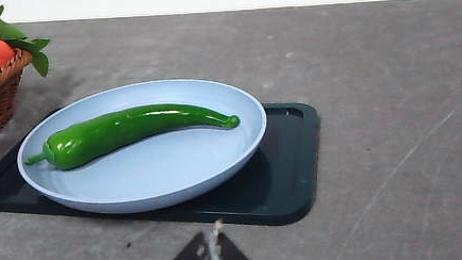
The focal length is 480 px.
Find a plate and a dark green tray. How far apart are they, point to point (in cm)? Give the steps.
Plate: pixel (160, 172), depth ~ 37.6 cm
Dark green tray: pixel (273, 188), depth ~ 34.5 cm
Gap in the image plane ~ 8.5 cm
Depth gap = 37.6 - 34.5 = 3.1 cm
Total distance = sqrt(gap in the image plane**2 + depth gap**2) = sqrt(8.5**2 + 3.1**2) = 9.0 cm
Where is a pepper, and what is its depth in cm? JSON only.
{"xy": [84, 142], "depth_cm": 38.4}
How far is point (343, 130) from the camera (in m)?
0.406
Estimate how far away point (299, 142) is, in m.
0.391
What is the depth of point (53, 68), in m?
0.612
